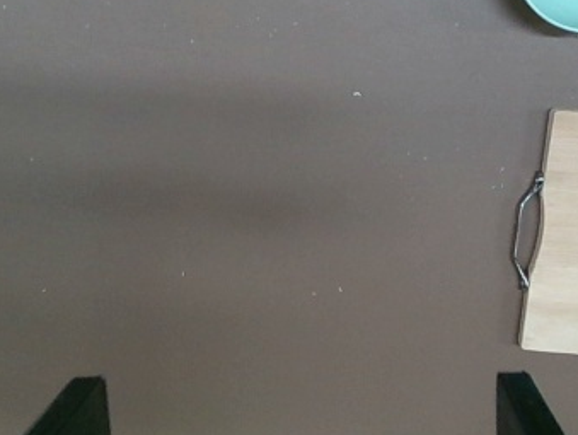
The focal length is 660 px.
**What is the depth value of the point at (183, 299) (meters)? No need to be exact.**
I'd say 0.68 meters.

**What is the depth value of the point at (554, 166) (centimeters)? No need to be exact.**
That's 58 centimeters.

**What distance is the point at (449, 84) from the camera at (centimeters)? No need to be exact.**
That's 58 centimeters.

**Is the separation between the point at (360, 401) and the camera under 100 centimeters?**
Yes.

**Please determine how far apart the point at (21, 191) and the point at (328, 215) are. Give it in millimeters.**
Estimated: 301 millimeters.

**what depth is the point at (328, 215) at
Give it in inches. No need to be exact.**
Estimated at 25 inches.

